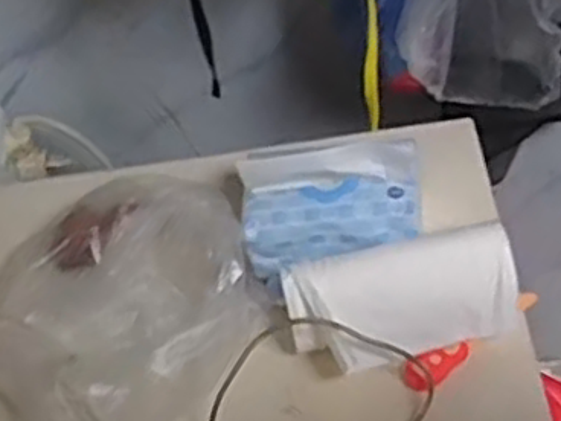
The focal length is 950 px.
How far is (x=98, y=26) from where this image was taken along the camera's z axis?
0.987 m

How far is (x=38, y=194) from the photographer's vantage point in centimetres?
89.4

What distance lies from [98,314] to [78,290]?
0.026 meters

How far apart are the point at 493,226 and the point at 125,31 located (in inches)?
18.03

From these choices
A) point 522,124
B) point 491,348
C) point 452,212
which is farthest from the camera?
point 522,124

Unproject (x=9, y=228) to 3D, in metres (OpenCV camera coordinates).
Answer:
(-0.247, 0.016, 0.891)

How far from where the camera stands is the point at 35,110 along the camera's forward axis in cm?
106.1

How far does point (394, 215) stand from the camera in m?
0.741

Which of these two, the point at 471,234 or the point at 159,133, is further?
the point at 159,133

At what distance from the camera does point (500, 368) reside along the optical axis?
713 millimetres

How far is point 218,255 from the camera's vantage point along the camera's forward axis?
73.6 centimetres

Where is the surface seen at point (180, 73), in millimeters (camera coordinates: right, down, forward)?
(-105, -145, 1012)

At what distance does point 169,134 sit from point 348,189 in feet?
1.221

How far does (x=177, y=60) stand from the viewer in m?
0.999

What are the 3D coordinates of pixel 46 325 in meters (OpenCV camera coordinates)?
(-0.186, 0.092, 0.778)

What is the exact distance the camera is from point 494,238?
728 mm

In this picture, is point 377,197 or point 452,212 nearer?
point 377,197

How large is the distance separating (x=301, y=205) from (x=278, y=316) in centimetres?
9.0

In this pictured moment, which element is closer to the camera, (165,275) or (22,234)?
(165,275)

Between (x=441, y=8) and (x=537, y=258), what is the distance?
2.318 ft

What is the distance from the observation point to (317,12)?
912 mm

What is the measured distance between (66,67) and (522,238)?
0.680 meters

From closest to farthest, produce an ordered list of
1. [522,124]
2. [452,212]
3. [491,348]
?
[491,348], [452,212], [522,124]
